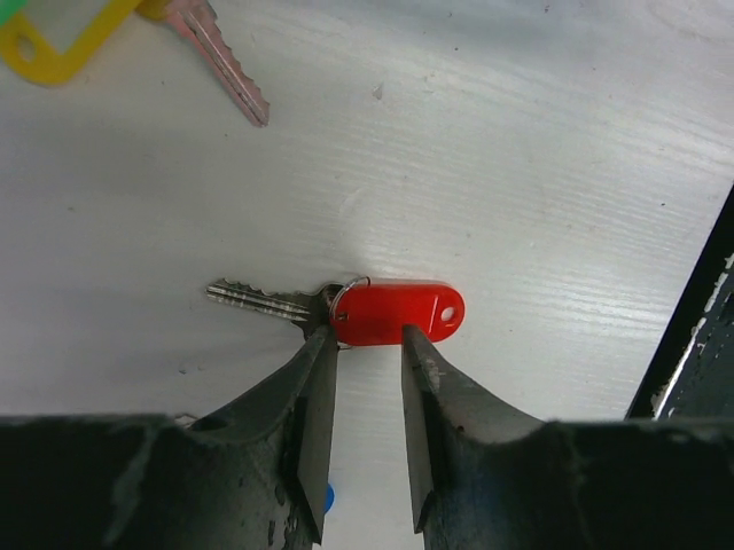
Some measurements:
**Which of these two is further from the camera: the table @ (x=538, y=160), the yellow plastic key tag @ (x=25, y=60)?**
table

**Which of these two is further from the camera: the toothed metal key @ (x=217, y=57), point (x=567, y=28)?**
point (x=567, y=28)

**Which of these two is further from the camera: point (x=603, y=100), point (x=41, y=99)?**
point (x=603, y=100)

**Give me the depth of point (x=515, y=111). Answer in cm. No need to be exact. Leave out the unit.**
14

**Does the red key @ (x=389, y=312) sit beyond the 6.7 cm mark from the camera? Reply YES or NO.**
YES.

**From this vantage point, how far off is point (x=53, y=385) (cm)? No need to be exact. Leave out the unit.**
13

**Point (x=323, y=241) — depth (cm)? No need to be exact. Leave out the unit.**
14

